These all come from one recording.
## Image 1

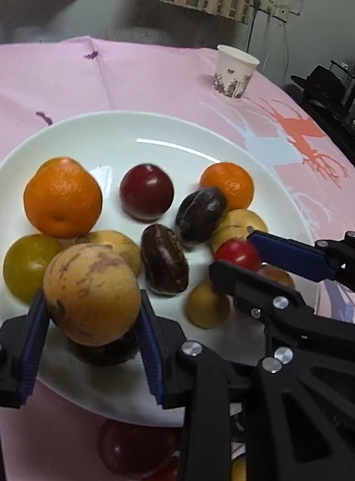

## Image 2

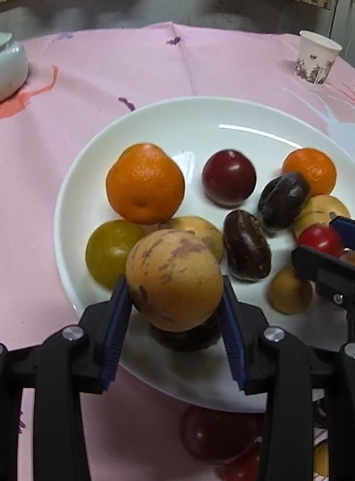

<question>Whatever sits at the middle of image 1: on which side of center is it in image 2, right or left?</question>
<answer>right</answer>
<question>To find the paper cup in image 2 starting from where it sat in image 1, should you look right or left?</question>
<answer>right</answer>
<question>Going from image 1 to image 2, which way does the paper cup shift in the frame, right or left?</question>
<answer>right</answer>
